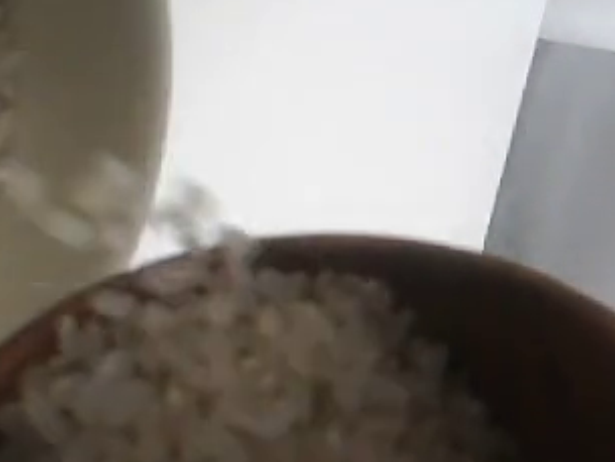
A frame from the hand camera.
> Tell me the distance from the camera to the white bowl @ (109, 11).
Somewhere near 6.1 in.
> Depth of the point at (529, 93) from the viewer?
Looks like 16.3 in.
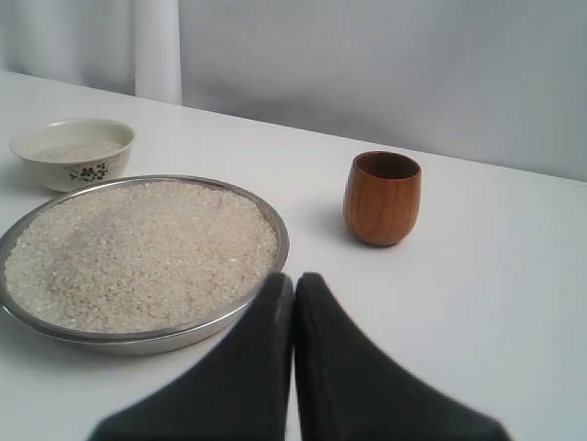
> Tell me the distance from the camera to the wooden cup @ (381, 198).
Somewhere near 17.2 in.
> Depth of the point at (585, 373) from the viewer?
Looks like 14.1 in.
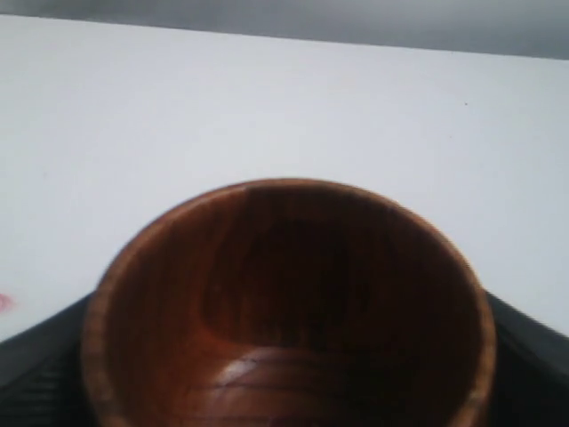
> Tell me the distance from the camera to the point at (344, 53).
Somewhere near 14.8 in.
> Depth of the point at (380, 128) from the viewer?
Looks like 11.5 in.
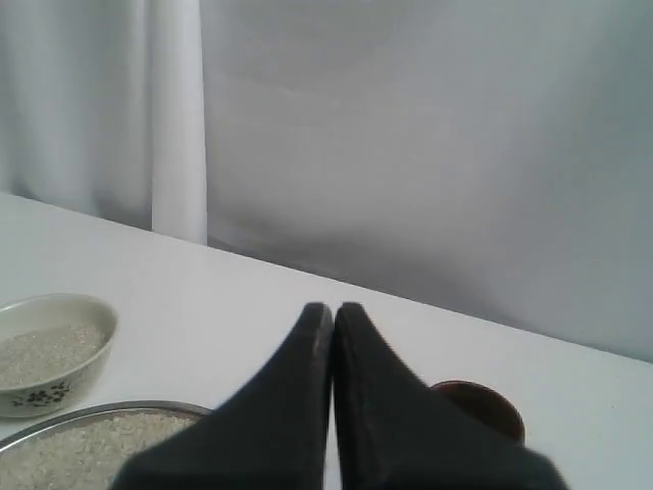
> Tell me the distance from the camera to the point at (566, 57).
Somewhere near 19.5 in.
> Depth of the cup @ (490, 407) from the viewer?
Looks like 13.5 in.
